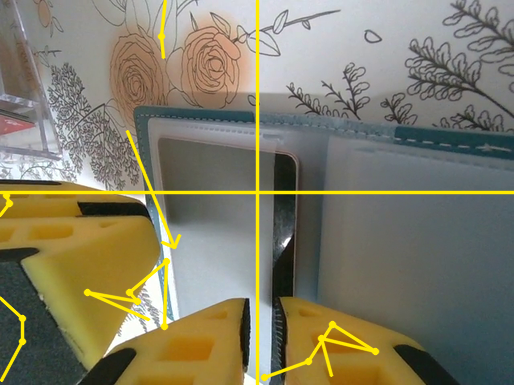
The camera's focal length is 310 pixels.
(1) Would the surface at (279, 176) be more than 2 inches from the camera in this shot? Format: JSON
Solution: {"value": true}
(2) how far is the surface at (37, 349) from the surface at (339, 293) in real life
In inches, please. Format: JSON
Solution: {"value_in": 2.9}
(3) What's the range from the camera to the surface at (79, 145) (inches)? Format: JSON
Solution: {"value_in": 6.8}
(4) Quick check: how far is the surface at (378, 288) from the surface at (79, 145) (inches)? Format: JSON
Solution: {"value_in": 6.7}
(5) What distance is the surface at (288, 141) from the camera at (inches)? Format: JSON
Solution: {"value_in": 3.3}
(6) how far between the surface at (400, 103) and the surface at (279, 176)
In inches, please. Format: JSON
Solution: {"value_in": 1.4}
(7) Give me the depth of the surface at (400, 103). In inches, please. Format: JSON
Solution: {"value_in": 2.8}
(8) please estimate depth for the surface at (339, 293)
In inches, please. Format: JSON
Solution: {"value_in": 3.2}
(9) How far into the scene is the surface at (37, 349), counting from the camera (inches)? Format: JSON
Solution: {"value_in": 2.8}
